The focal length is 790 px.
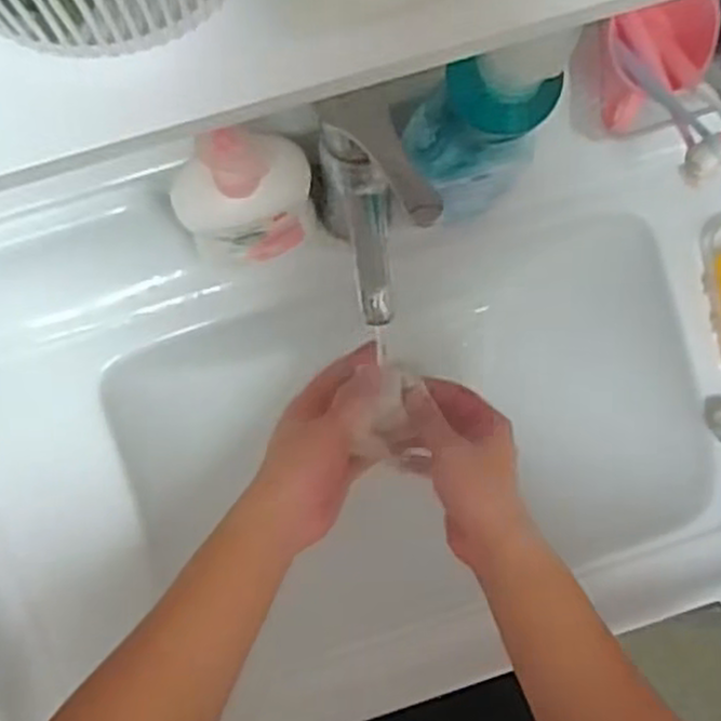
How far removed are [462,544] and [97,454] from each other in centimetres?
31.8

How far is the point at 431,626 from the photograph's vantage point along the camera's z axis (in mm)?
633

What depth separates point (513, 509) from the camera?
0.490 m

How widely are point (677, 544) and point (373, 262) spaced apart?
1.281ft

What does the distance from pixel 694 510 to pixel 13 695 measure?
59.1 centimetres

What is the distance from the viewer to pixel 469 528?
0.511m

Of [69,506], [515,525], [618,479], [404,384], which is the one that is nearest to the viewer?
[515,525]

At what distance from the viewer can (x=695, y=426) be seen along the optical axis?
0.686 metres

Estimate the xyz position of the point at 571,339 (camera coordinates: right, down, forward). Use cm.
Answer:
(20.3, -1.6, 76.3)

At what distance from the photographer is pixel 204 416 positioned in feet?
2.405

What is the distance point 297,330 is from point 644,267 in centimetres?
33.0

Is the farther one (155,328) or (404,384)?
(155,328)

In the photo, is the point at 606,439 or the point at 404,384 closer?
the point at 404,384

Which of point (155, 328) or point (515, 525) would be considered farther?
point (155, 328)

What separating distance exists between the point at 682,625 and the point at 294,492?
3.139 ft

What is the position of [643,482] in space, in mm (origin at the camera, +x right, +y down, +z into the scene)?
(266, 116, 722)

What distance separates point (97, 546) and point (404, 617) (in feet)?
0.854

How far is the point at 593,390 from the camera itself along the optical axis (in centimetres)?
75.3

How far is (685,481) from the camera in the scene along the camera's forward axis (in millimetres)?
693

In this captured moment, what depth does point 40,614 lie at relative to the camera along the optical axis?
621 mm

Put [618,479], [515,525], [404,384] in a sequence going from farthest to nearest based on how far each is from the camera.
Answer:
1. [618,479]
2. [404,384]
3. [515,525]

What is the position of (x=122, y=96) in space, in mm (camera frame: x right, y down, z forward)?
(-89, -97, 327)

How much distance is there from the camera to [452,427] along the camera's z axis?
562mm
